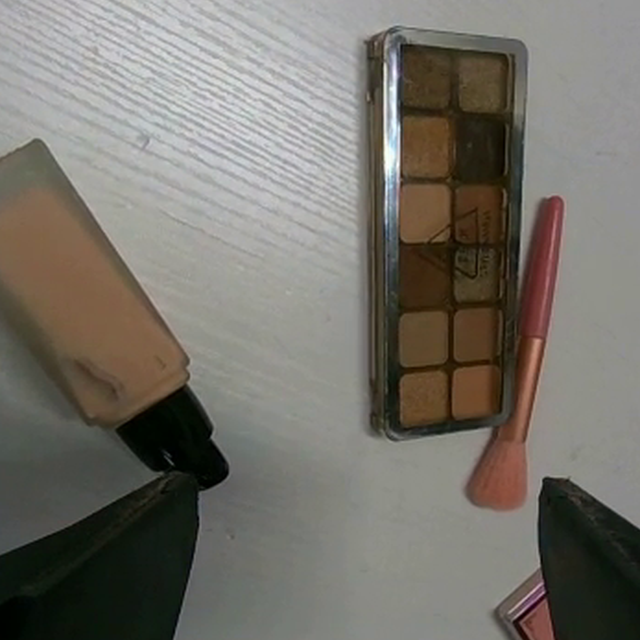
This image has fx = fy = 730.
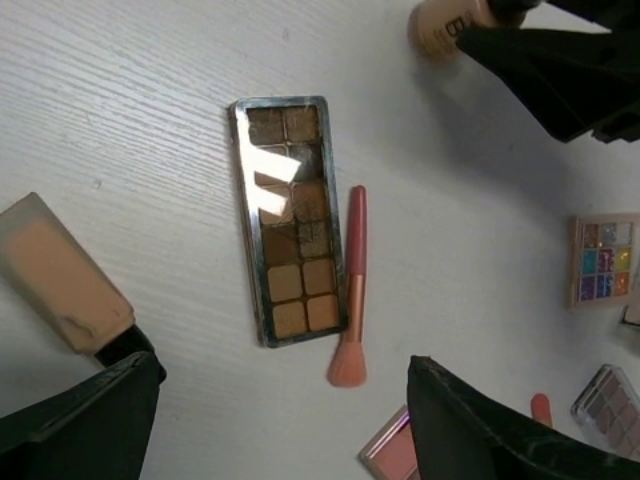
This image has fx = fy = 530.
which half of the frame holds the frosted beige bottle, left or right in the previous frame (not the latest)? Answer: left
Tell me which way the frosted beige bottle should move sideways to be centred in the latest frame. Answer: left
